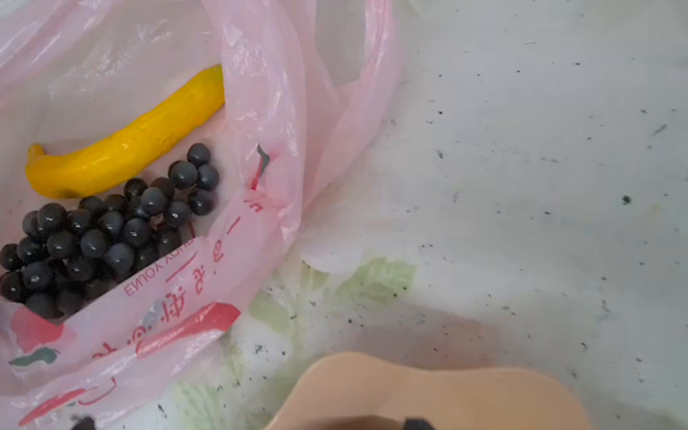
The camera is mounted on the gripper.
(1) Does pixel [605, 213] lie beyond 18cm of the camera?
Solution: Yes
(2) distance camera the yellow banana @ [130, 141]
Solution: 29.8cm
(3) What depth does the camera see pixel [415, 77] at?
Solution: 35.2cm
(4) I want to know how far pixel [217, 313] is from the camera.
Solution: 24.2cm
(5) Find the depth of pixel [606, 307].
Solution: 30.8cm
(6) Would you say pixel [445, 412] lies more than 60cm from where the camera is?
Solution: No
(7) Tell me the distance between pixel [217, 313] and the yellow banana @ [130, 141].
Solution: 14.2cm
(8) What is the distance between pixel [445, 412] and pixel [317, 306], measured point to point?
Solution: 9.5cm
